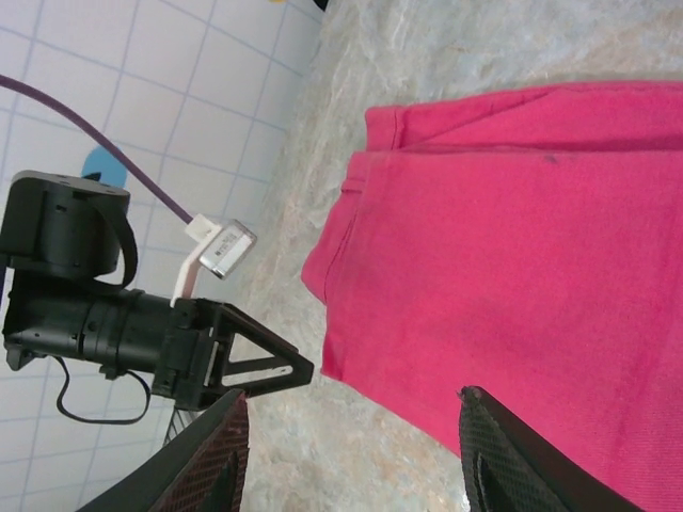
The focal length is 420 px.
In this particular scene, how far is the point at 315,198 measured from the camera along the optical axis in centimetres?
49.4

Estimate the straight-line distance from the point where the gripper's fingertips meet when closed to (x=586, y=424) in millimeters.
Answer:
199

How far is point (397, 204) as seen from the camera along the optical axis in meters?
0.357

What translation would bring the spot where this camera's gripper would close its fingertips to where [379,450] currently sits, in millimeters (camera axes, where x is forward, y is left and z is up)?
(269, -27, -133)

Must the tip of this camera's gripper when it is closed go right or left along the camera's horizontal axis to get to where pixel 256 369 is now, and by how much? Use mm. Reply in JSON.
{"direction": "left", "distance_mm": 63}

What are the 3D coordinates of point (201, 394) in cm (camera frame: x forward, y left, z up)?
(25.9, 9.0, -8.5)

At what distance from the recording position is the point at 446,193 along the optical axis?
32.5 centimetres

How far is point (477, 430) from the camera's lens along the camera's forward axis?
81mm

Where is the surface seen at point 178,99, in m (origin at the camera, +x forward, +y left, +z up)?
(0.541, 0.217, 0.205)

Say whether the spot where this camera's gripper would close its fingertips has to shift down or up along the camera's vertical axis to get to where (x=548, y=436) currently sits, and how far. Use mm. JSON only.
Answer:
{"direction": "down", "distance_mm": 69}

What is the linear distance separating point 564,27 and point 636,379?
0.236 meters

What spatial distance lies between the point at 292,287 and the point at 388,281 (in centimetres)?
18.6

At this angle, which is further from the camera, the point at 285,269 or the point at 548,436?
the point at 285,269

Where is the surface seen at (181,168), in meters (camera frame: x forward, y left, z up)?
(0.577, 0.227, 0.123)

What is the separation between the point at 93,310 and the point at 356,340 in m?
0.205

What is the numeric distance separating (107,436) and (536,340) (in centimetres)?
69.7

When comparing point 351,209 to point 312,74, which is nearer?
point 351,209

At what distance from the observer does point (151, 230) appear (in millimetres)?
585

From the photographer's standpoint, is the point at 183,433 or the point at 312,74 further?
the point at 312,74

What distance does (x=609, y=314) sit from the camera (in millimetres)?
233

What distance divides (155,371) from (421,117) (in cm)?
29.1

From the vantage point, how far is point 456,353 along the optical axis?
0.972ft

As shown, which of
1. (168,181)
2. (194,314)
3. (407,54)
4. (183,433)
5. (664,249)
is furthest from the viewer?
(168,181)

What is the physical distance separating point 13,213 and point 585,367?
0.355m

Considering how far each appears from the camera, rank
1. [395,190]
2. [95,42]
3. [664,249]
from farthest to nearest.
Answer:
[95,42], [395,190], [664,249]

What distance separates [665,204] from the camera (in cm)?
21.6

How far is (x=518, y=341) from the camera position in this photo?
0.885 feet
